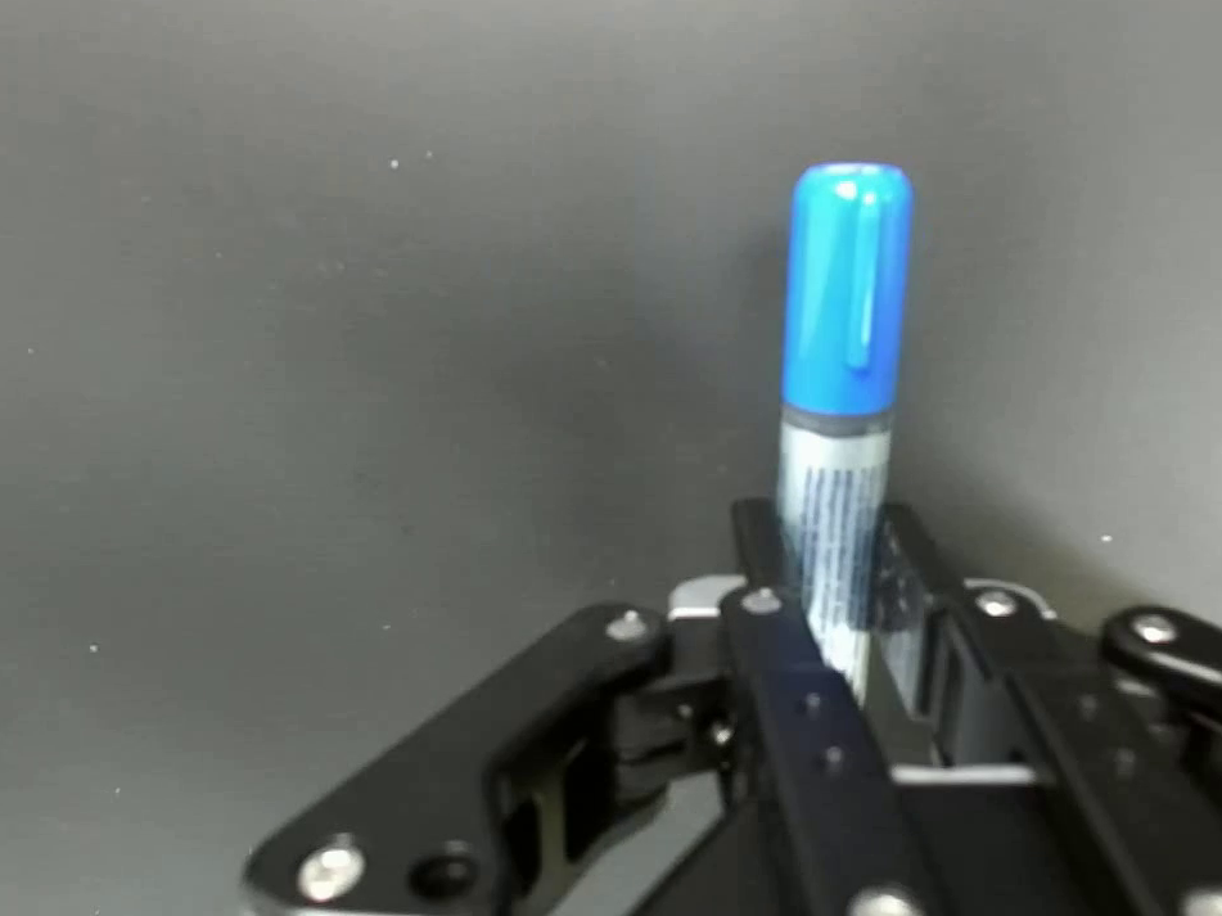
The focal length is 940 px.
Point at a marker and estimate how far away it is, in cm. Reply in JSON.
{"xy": [852, 198], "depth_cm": 13.8}
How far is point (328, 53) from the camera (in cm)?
19.1
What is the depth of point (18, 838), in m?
0.260
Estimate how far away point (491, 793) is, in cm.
9.1
